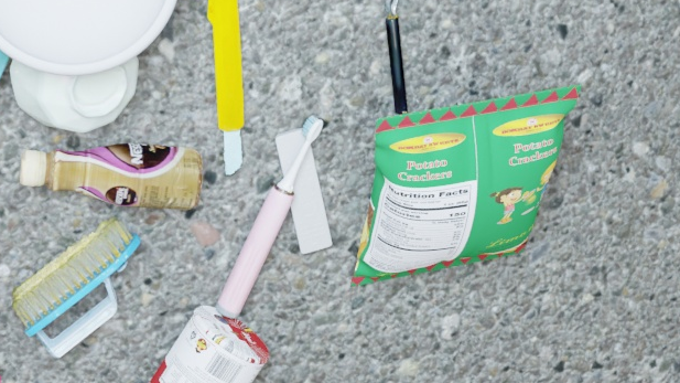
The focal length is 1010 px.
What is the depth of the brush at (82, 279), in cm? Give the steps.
Edge pixels: (25, 332), (139, 242)
Actual span across the view ≈ 13.9 cm
Span in pixels = sqrt((139 - 25)^2 + (332 - 242)^2) = 145 px
Depth = focal length * actual span / span in pixels = 1010 * 13.9 / 145 = 96.8 cm
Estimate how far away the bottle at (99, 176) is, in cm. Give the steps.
Edge pixels: (19, 168), (202, 179)
Actual span across the view ≈ 17.1 cm
Span in pixels = sqrt((202 - 19)^2 + (179 - 168)^2) = 183 px
Depth = focal length * actual span / span in pixels = 1010 * 17.1 / 183 = 94.4 cm
